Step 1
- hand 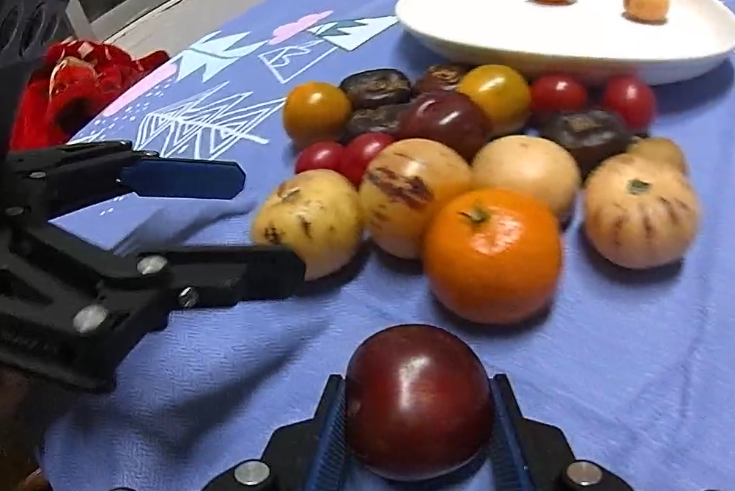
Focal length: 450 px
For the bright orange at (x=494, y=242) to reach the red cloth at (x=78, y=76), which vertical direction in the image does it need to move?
Up.

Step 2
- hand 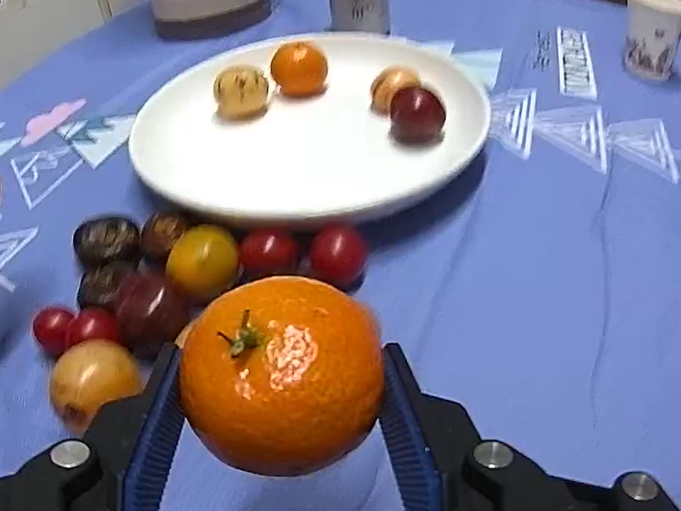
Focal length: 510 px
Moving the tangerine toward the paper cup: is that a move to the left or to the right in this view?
Right.

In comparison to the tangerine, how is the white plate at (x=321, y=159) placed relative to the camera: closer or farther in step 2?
Farther.

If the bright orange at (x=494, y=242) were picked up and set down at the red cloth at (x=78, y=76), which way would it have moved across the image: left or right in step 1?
Left.

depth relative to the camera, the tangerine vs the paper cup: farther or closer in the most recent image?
Closer.

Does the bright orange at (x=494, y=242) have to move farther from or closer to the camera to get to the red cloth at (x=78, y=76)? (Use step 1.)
Farther.

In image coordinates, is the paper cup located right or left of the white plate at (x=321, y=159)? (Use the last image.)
Right.

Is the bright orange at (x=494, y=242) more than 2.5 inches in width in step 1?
Nope.

